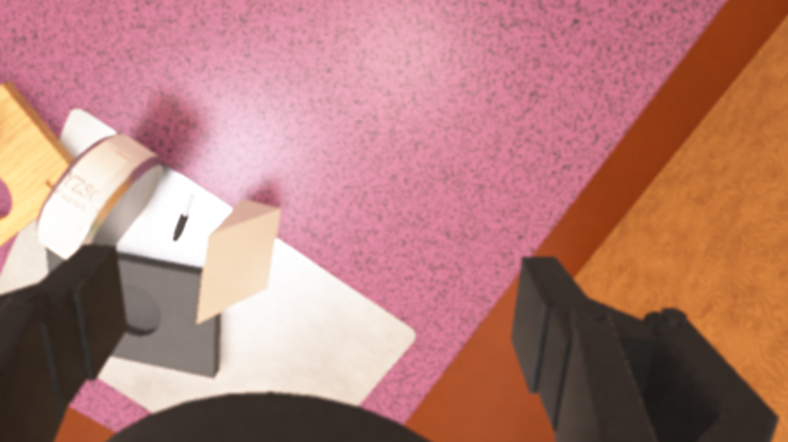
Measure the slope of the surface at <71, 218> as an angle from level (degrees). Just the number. 10
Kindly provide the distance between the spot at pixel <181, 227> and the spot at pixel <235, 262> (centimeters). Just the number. 5.8
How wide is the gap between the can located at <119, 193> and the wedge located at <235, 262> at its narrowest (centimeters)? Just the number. 5.3
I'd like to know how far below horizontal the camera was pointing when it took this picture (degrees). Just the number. 65
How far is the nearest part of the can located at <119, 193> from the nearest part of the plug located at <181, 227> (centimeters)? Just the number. 2.2
